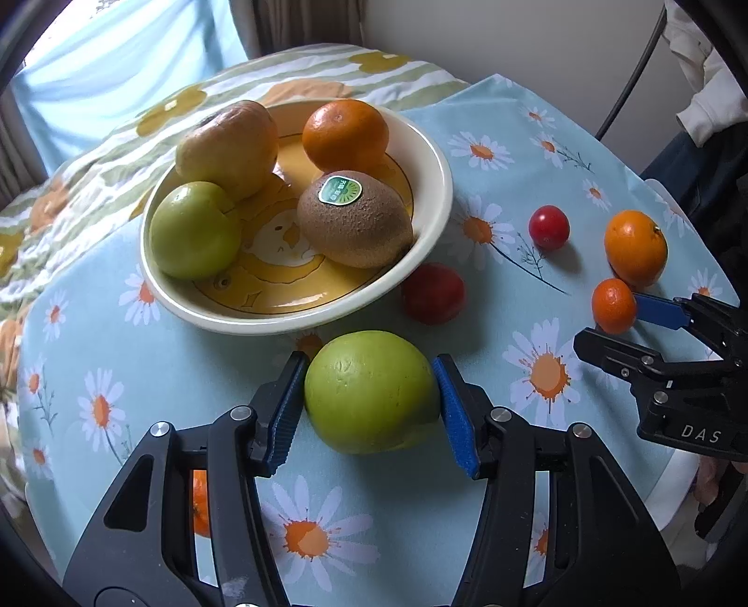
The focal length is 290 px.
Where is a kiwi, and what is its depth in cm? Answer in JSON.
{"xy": [364, 232], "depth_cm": 13.2}
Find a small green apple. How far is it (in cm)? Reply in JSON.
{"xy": [370, 386], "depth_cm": 8.7}
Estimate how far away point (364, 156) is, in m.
0.167
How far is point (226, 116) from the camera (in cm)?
13.2
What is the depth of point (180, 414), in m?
0.120
